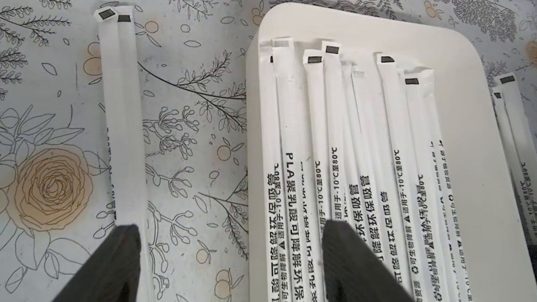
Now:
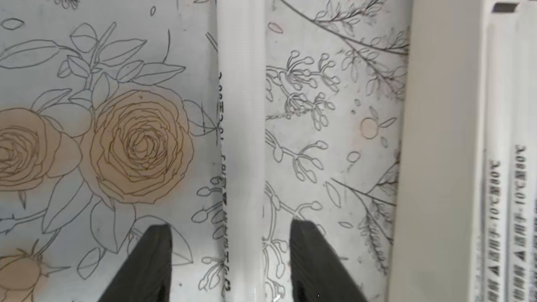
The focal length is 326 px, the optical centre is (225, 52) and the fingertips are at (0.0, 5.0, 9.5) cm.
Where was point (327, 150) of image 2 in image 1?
[193, 172]
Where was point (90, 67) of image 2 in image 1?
[14, 137]
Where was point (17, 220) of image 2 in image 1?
out of view
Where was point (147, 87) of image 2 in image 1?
[56, 145]
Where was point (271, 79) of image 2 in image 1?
[147, 128]
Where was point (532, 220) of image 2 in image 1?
[348, 199]
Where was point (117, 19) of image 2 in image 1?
[33, 102]
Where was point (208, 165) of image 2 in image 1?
[104, 194]
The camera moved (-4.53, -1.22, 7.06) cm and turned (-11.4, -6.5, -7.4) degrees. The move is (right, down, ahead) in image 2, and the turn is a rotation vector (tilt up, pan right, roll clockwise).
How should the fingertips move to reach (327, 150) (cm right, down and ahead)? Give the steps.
Same point in image 1: (193, 172)
Lens distortion: small
With the camera's turn undone = (193, 172) rotated by (11.4, 6.5, 7.4) degrees = (220, 100)
Parallax in x = 220 - 327 = -107 px
Pixels from centre = 220 - 225 = -5 px
Depth = (focal length · move right - pixels from centre · move ahead) / parallax = (326 · (-4.53) - (-5) · 7.06) / (-107) = (-1476.78 - (-35.3)) / (-107) = -1441.48 / (-107) = 13.5 cm
Right of the camera ≈ 4.2 cm
Down from the camera ≈ 3.8 cm
From the fingertips = (right, down, depth) - fingertips = (4.2, 3.8, 13.5) - (0.0, 5.0, 9.5) = (4.2, -1.2, 4.0) cm
Between the fingers? no
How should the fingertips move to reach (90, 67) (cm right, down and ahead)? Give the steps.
Same point in image 1: (14, 137)
Lens distortion: small, but non-square pixels can throw off triangulation
Depth ≈ 11.7 cm
Right of the camera = (x - centre x) · depth / focal length = (90 - 225) · 11.7 / 326 = -4.8 cm
Down from the camera = (y - centre y) · depth / focal length = (67 - 52) · 11.7 / 326 = 0.5 cm
From the fingertips = (right, down, depth) - fingertips = (-4.8, 0.5, 11.7) - (0.0, 5.0, 9.5) = (-4.8, -4.5, 2.2) cm
Between the fingers? no
